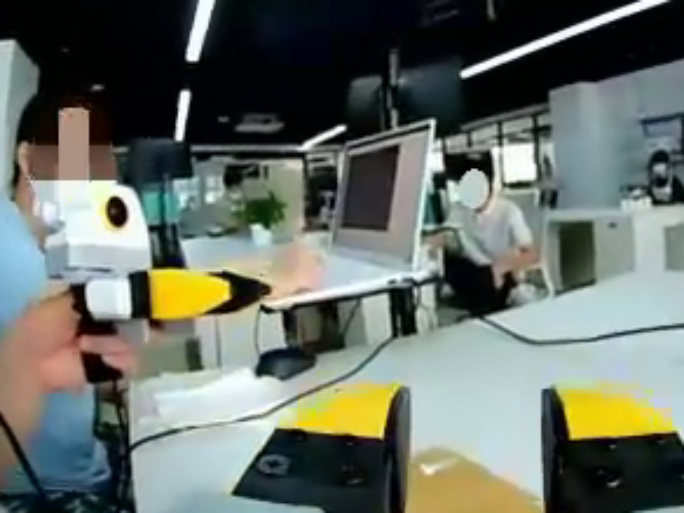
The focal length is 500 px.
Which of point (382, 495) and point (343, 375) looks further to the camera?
point (343, 375)

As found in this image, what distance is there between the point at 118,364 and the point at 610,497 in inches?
13.54

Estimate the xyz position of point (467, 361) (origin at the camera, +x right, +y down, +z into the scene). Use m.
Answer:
(0.174, 0.156, 0.693)

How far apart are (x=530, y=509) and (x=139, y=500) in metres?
0.316

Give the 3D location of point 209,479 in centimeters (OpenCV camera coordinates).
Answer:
(-13.2, 20.5, 41.6)

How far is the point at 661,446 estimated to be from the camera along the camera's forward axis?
70 millimetres

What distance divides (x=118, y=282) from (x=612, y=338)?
676 millimetres

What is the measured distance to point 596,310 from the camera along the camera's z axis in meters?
0.853

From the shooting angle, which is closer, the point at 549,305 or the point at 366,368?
the point at 366,368

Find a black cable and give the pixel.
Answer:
[614,331]

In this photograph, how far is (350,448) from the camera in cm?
9.0

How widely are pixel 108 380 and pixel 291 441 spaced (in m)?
0.315

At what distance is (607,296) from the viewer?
37.26 inches

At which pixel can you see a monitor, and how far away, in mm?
[380, 197], 908 mm

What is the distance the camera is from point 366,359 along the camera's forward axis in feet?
2.488

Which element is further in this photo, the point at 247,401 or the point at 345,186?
the point at 345,186

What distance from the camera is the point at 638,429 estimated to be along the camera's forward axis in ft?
0.254

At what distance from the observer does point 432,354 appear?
2.439ft

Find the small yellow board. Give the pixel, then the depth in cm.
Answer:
[467,511], 29.6 cm

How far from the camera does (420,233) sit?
789 millimetres
